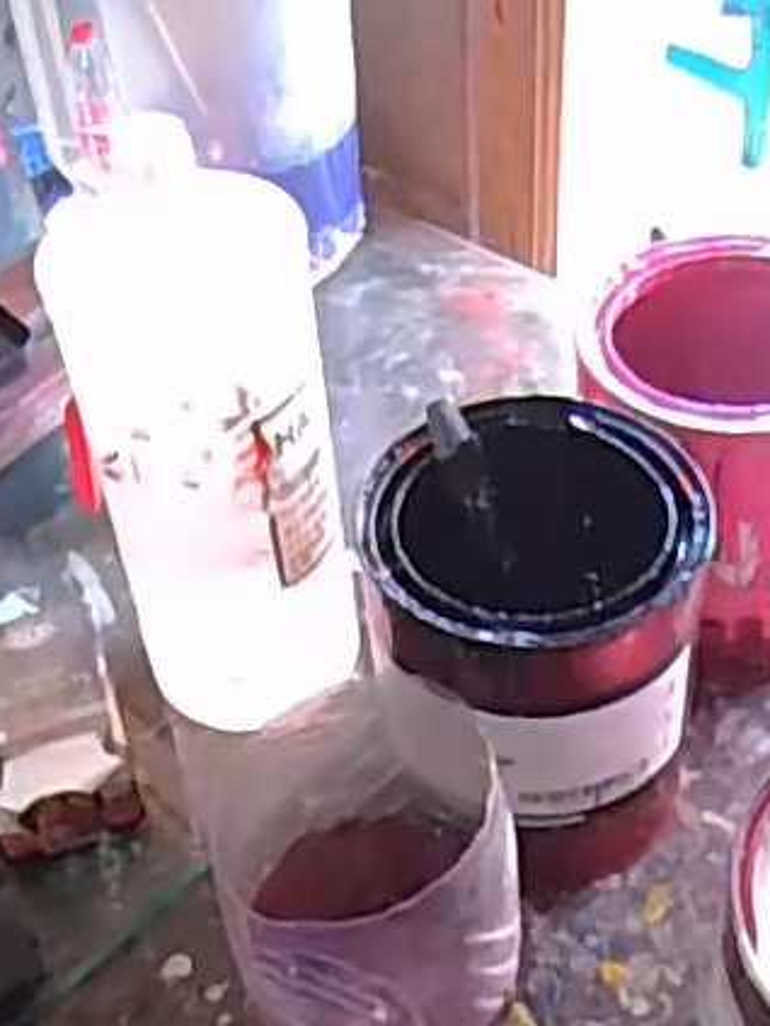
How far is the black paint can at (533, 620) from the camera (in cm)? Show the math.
Edges: (539, 396), (539, 906)
Physical size ~ 17.6 cm
Apparent size = 906 - 396 = 510 px
Focal length ~ 1400 px
Depth = focal length * physical size / apparent size = 1400 * 17.6 / 510 = 48.3 cm
